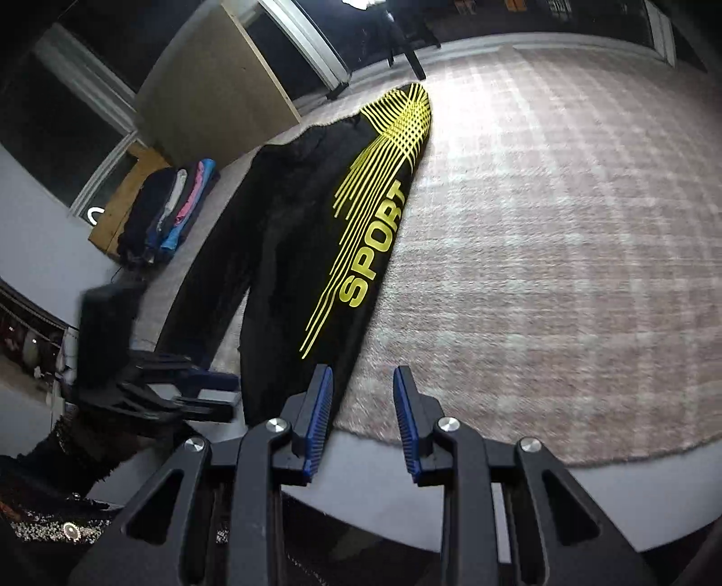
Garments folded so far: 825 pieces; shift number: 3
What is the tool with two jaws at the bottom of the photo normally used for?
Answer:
It is used for grasping and holding objects.
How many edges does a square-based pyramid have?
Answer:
Eight edges
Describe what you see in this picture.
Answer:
A black garment with yellow stripes and the word SPORT lies on a pale pinkish checked cloth covering a table. Dark gripper jaws with blue pads reach in from the bottom, and another dark gripper is blurred at the left. Behind are a pile of folded fabric, a leaning board and dark windows.
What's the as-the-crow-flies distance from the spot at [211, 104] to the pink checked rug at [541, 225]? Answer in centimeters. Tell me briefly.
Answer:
I'd say 77.1 cm.
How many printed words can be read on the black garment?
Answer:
One
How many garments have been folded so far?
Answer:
825 pieces
